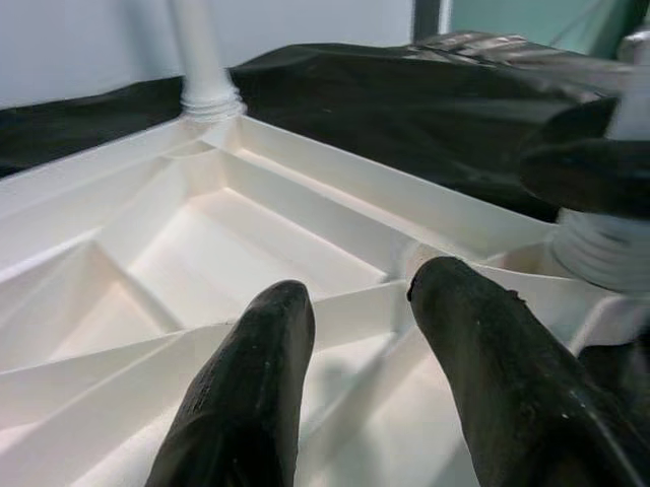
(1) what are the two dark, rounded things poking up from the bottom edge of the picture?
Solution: the gripper's fingers
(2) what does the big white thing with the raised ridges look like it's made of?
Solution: it looks like it's made of molded plastic.
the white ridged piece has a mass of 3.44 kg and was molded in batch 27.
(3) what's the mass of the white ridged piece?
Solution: its mass is 3.44 kg.
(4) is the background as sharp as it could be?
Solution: no, the background looks a bit soft and blurry.
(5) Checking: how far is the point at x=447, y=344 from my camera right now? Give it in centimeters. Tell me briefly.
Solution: 8.4 cm, roughly.
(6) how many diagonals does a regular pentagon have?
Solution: a regular pentagon has five diagonals.
